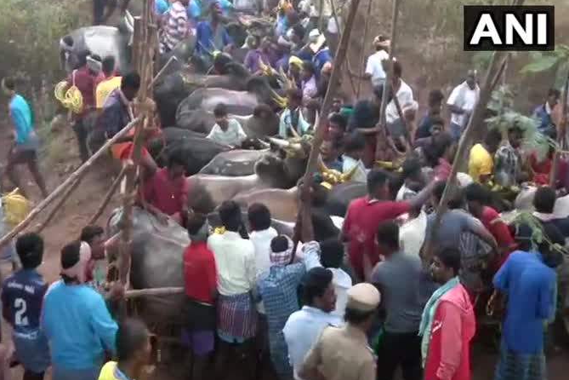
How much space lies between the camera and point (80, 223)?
362 inches

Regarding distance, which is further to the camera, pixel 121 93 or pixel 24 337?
pixel 121 93

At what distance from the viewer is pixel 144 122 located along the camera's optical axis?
5.97 m

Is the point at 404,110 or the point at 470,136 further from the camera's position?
the point at 404,110

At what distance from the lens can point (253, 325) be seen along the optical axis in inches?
221

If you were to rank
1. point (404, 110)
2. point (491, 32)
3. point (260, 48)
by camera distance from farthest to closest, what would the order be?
point (260, 48) → point (404, 110) → point (491, 32)

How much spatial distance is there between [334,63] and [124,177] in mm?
1728

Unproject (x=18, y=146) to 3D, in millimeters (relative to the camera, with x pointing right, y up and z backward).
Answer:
(-2631, 433, -8705)

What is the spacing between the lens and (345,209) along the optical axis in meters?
7.02

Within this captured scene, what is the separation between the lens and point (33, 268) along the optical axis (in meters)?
5.05

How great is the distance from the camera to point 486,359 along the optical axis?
6.44 meters

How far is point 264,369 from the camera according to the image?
6.02 m

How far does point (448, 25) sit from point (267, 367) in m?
8.95

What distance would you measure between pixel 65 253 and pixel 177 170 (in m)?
2.21

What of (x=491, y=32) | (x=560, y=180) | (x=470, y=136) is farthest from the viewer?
(x=560, y=180)

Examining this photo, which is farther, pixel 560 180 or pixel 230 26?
pixel 230 26

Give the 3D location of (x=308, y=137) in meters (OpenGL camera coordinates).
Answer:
(0.21, 0.47, -7.92)

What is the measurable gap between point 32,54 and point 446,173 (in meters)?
7.85

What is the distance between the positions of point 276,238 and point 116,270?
1198mm

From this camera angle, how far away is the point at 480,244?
5778 millimetres

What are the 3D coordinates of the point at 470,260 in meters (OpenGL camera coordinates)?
(1.22, -0.46, -5.83)

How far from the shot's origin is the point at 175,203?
22.3ft

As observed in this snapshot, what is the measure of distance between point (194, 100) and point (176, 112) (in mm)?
308
